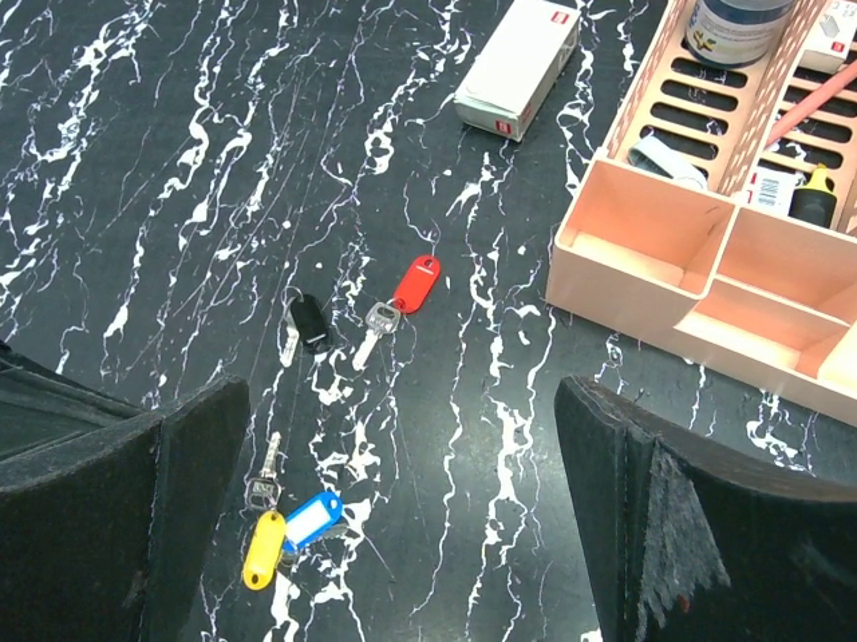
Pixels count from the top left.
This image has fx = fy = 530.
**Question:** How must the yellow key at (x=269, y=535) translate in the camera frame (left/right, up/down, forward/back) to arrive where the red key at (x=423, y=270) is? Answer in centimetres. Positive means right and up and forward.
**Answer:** +10.0, +17.8, +4.9

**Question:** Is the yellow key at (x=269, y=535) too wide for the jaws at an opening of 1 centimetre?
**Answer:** yes

